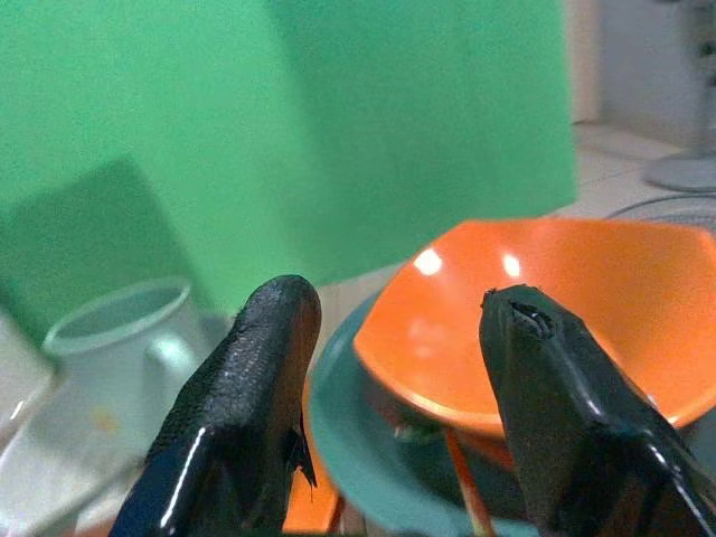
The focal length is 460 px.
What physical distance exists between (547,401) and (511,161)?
38.3 centimetres

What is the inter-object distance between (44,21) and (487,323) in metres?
0.399

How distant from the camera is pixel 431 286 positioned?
0.309 meters

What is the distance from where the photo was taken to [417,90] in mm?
376

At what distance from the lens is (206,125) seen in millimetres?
374

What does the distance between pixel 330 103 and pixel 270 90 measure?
5.0 cm

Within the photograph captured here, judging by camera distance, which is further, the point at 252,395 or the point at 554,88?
the point at 554,88

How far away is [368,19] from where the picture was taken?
13.63 inches

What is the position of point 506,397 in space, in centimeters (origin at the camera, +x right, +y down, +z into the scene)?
(2.6, 2.3, 8.4)

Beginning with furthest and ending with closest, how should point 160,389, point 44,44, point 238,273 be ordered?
point 238,273 > point 44,44 > point 160,389

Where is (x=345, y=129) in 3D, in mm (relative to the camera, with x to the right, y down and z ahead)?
(-16, -122, 387)

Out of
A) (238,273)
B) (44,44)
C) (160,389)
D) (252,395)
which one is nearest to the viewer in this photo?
(252,395)

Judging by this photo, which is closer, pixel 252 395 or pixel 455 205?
pixel 252 395

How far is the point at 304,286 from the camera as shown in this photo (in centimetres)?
9.4

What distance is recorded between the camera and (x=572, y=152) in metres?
0.417

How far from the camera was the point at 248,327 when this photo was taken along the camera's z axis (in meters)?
0.074

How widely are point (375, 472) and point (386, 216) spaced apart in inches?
10.29

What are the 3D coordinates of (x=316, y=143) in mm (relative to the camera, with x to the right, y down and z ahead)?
(-41, -111, 390)

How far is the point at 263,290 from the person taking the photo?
0.089m

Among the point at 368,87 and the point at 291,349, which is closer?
the point at 291,349

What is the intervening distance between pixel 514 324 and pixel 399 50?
0.335 m

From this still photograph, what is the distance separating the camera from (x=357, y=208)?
0.422m

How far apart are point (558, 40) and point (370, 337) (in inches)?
11.65
